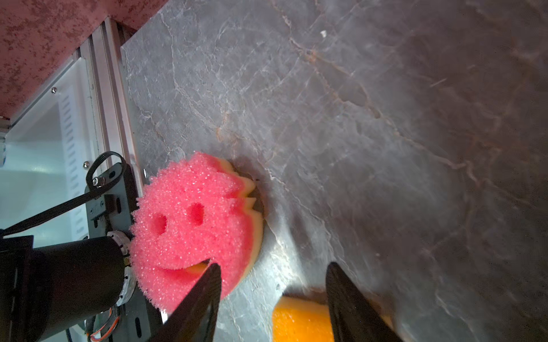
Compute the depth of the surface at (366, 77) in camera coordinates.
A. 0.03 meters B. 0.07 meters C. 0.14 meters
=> C
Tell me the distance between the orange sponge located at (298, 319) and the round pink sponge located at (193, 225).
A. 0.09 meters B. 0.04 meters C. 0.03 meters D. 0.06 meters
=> A
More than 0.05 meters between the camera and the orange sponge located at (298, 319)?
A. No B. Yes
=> B
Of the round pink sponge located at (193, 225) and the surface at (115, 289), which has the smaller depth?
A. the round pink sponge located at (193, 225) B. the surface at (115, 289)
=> A
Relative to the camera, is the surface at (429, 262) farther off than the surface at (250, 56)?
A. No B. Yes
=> A
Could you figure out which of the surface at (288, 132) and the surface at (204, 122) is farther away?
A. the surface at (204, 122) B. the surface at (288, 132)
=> A
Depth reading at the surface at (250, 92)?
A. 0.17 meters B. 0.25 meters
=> A
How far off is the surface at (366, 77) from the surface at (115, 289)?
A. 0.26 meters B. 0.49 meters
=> A
